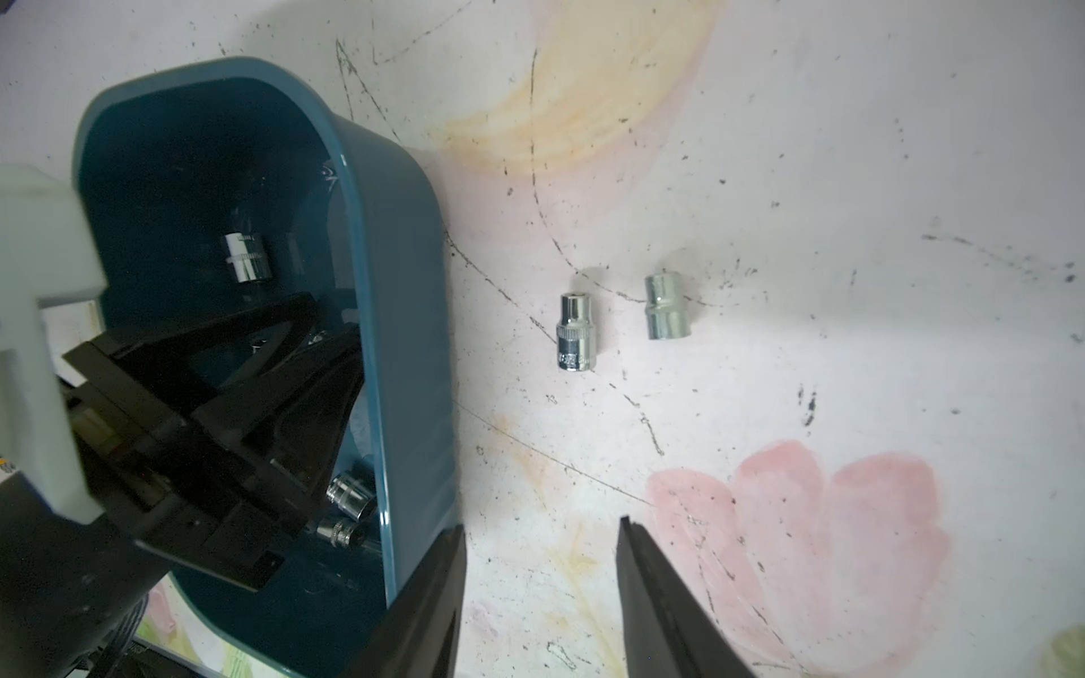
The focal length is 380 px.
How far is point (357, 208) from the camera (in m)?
0.117
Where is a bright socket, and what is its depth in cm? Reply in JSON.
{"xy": [577, 340], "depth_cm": 15.4}
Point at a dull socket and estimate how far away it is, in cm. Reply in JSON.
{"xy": [665, 306], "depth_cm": 14.1}
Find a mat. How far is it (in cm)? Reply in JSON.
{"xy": [823, 176], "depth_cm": 12.8}
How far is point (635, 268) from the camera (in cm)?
15.5
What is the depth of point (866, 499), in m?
0.143
